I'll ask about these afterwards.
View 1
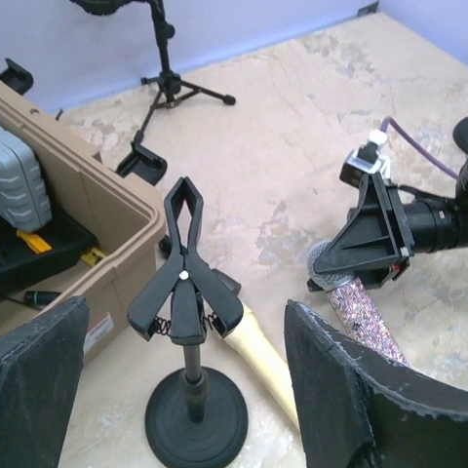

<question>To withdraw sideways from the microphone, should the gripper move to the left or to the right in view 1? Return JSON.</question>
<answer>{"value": "left"}</answer>
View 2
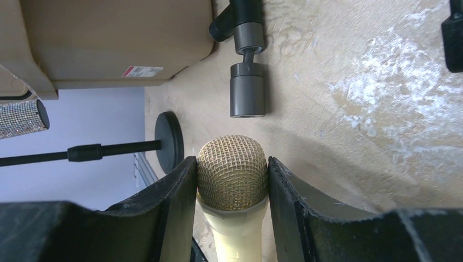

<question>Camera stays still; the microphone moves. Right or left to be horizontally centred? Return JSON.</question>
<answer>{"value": "right"}</answer>
